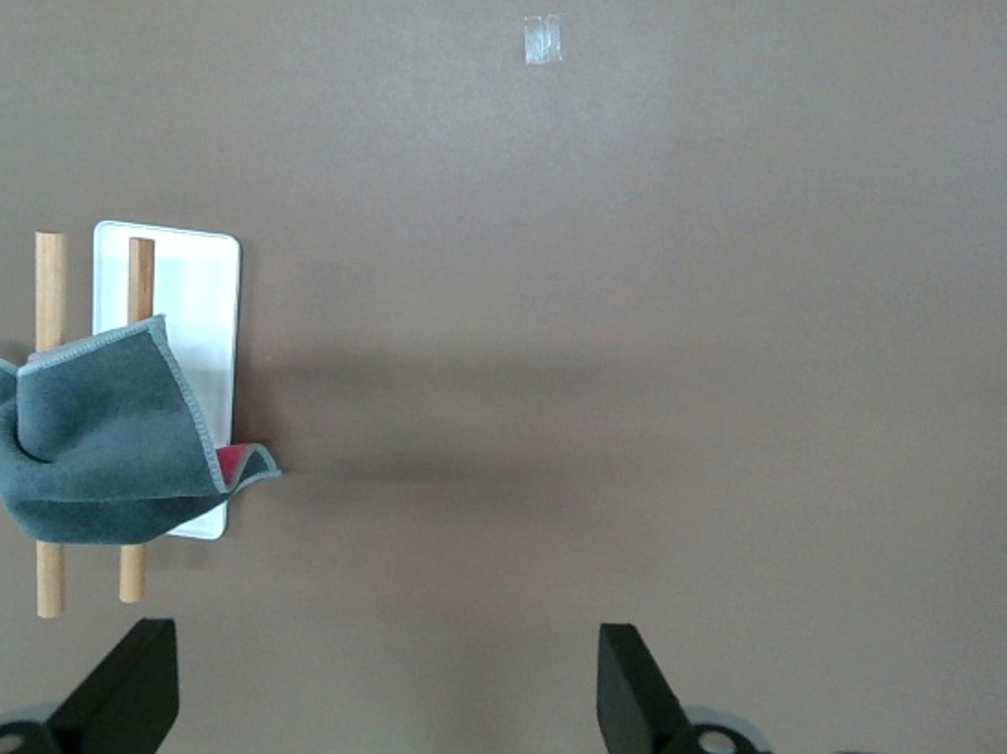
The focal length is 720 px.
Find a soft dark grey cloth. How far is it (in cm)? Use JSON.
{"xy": [89, 436], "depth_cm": 41.9}
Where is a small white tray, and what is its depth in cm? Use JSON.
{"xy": [199, 265], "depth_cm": 52.5}
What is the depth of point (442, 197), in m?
0.514
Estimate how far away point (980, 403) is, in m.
0.532
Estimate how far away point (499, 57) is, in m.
0.492
